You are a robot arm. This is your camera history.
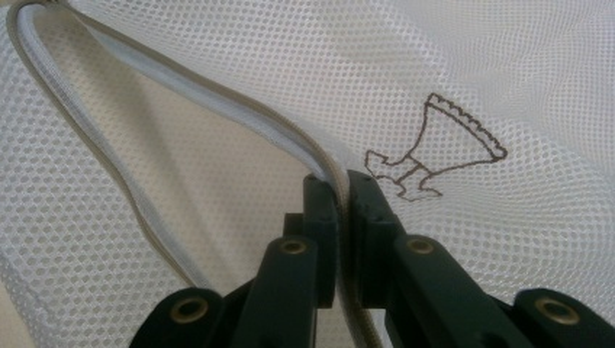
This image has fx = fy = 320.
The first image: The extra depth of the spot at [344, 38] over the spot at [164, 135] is 38 millimeters.
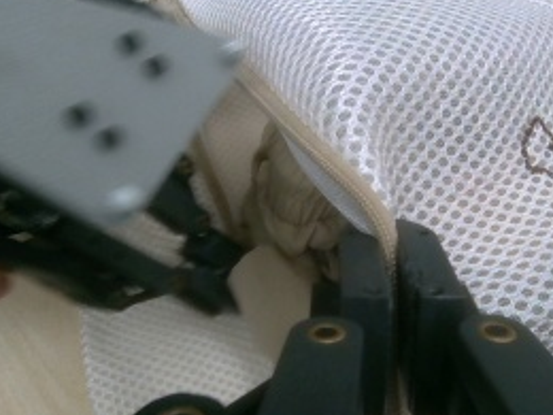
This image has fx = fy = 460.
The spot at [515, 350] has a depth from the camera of 60 millimeters.
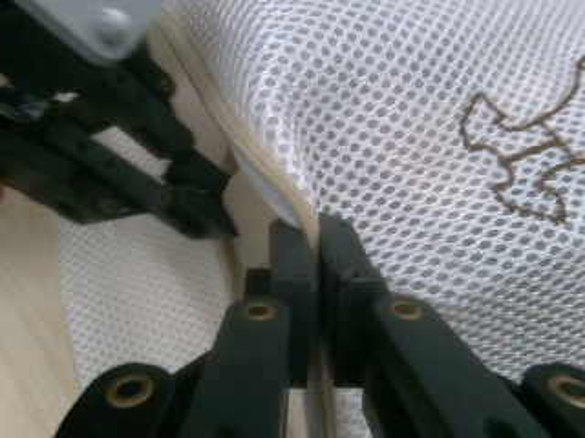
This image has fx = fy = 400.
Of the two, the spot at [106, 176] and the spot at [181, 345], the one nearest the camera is the spot at [106, 176].
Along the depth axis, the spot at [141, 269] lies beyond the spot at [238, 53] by 83 millimeters.
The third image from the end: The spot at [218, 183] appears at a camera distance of 166 millimeters.
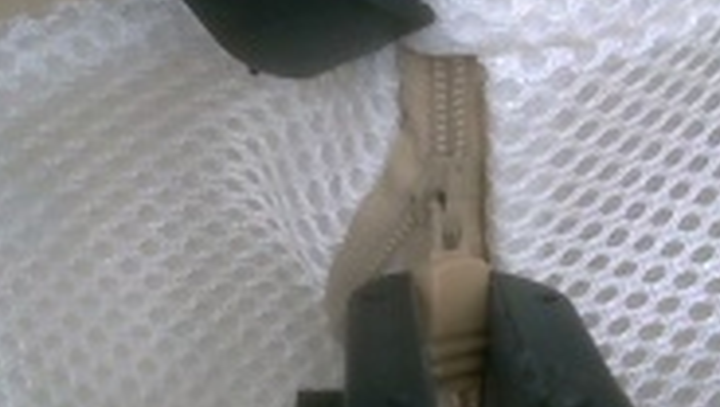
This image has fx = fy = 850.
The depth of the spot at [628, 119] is 140 millimeters.
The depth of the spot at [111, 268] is 106 millimeters.
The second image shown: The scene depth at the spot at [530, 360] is 57 millimeters.
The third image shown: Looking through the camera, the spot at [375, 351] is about 68 millimeters away.
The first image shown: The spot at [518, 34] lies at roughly 253 millimeters from the camera.
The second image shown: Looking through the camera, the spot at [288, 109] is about 115 millimeters away.
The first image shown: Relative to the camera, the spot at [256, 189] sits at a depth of 163 millimeters.
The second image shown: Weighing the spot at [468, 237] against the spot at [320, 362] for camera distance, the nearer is the spot at [320, 362].
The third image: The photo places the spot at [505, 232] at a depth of 125 millimeters.
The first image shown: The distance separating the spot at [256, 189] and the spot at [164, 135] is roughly 59 millimeters.
